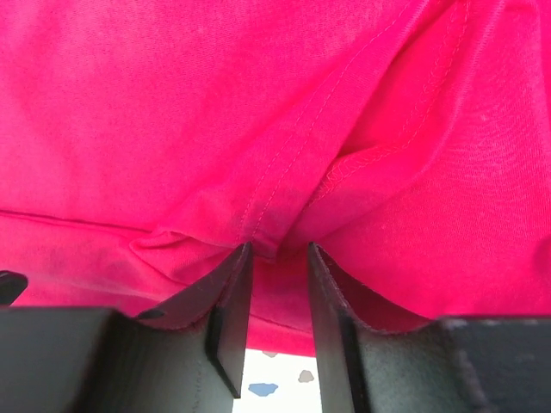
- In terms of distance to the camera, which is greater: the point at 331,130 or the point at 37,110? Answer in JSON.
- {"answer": "point at 37,110"}
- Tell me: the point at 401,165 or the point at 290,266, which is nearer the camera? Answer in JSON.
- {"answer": "point at 401,165"}
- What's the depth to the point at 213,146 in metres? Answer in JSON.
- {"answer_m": 0.150}
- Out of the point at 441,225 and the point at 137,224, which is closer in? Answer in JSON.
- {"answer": "point at 441,225"}
